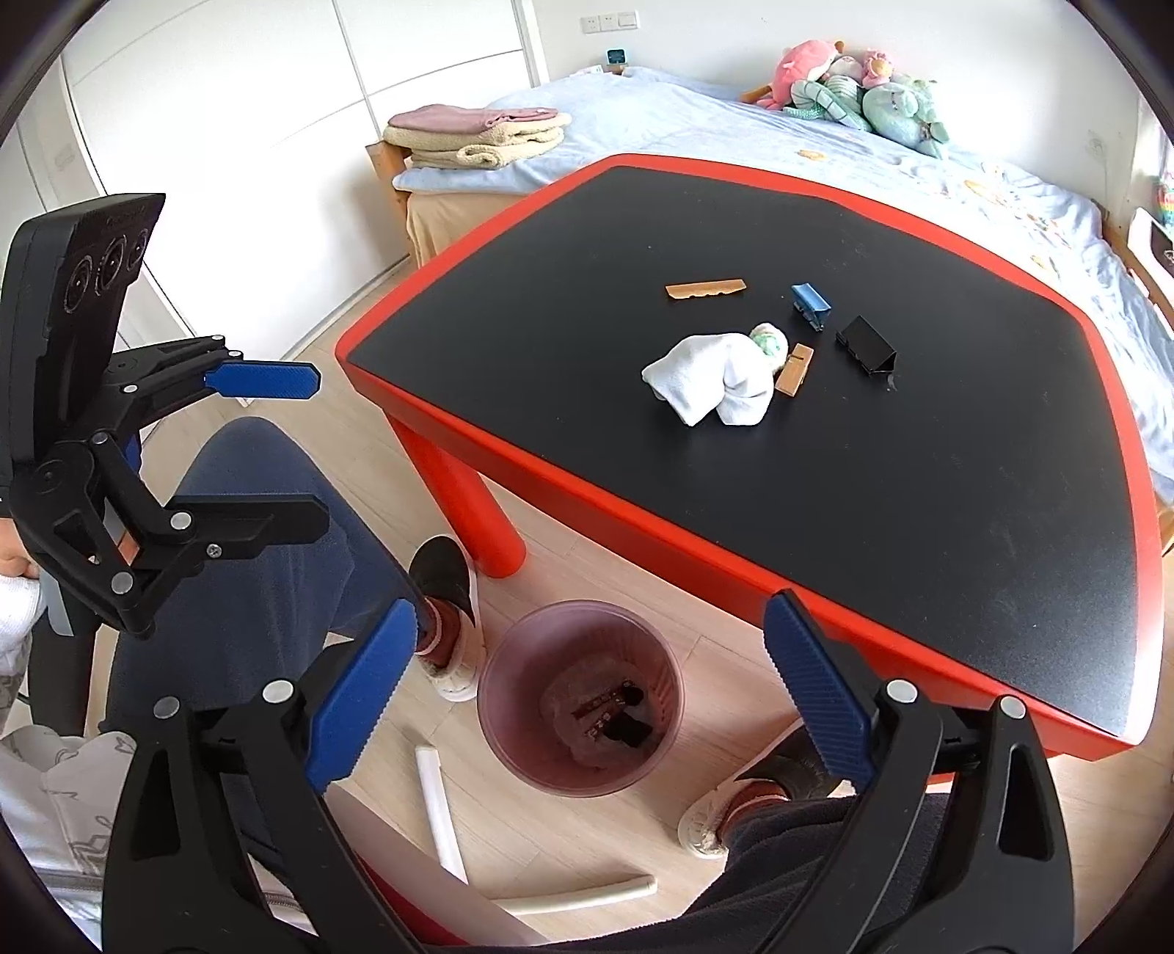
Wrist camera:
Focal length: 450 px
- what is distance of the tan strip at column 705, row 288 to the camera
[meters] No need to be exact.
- 0.30 m
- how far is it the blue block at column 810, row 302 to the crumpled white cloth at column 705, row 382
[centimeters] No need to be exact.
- 12 cm
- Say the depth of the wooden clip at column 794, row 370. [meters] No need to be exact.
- 0.24 m
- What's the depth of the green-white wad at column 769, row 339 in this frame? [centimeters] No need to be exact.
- 24 cm
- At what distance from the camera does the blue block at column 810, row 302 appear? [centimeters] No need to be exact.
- 26 cm
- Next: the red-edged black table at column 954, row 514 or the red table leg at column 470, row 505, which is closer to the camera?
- The red-edged black table
